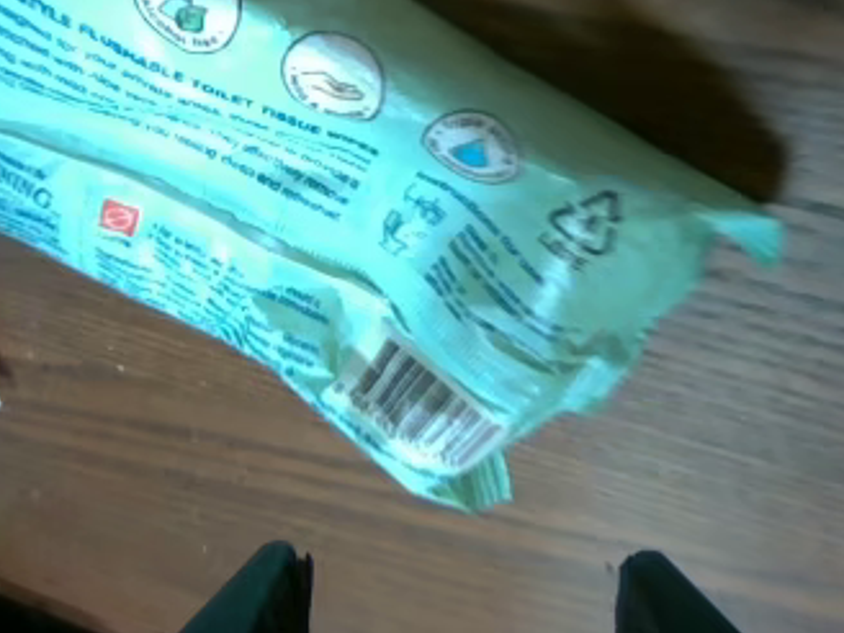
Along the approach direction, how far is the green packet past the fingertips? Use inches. 1.3
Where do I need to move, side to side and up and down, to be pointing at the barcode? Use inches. 0.4 to the left; 0.1 up
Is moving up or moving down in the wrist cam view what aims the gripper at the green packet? up
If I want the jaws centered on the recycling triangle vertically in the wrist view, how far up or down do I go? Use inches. 1.4 up
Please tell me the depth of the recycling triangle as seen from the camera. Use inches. 4.0
